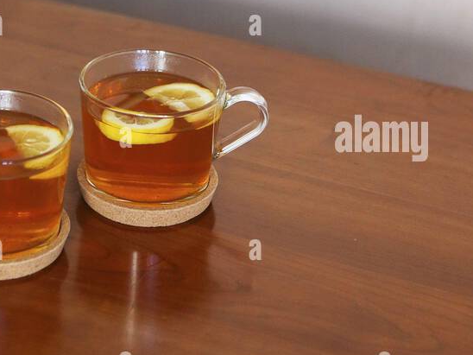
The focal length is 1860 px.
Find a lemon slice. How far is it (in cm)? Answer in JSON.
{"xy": [135, 129], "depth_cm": 119.3}
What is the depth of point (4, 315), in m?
1.136
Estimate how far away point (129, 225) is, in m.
1.225
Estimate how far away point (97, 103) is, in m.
1.203
